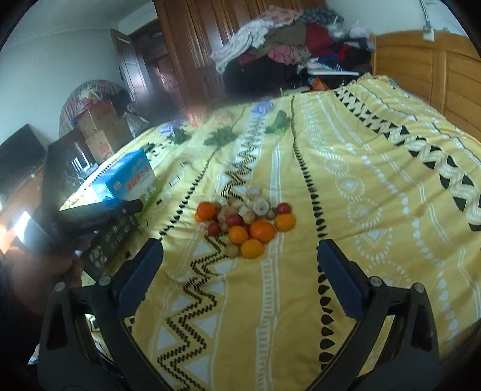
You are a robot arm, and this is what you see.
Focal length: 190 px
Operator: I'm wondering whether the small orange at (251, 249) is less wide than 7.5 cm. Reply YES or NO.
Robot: YES.
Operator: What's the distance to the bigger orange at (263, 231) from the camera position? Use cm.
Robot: 32.2
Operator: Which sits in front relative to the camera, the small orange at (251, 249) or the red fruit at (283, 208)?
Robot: small orange
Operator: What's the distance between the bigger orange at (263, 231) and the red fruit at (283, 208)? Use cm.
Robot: 6.5
